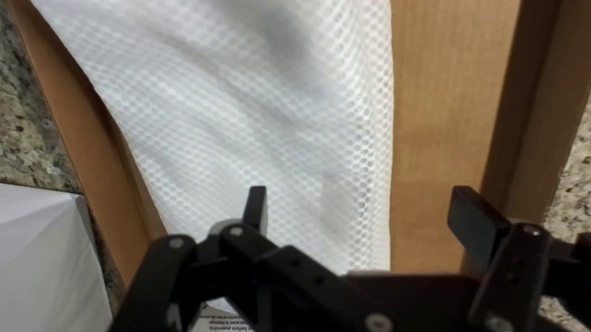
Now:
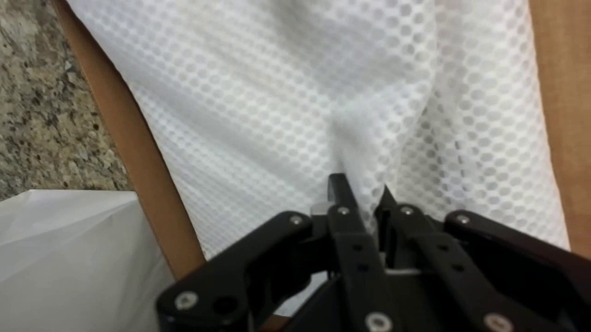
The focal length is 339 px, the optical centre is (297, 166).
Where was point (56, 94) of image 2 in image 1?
out of view
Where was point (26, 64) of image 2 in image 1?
out of view
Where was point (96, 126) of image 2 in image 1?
[20, 128]
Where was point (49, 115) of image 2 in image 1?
out of view
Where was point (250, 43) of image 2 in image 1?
[215, 131]
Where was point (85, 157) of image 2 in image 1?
[0, 152]
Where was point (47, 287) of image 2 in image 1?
[3, 293]
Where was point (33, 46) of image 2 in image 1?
out of view
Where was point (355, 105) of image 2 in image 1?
[281, 186]
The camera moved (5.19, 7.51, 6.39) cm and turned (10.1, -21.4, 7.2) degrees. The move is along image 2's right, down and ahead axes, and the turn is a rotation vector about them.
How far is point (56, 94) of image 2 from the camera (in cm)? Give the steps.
Same point in image 1: out of view, so can't triangulate
Depth ≈ 26.6 cm
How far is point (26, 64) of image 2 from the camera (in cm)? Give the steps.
Same point in image 1: out of view, so can't triangulate
Depth ≈ 26.6 cm
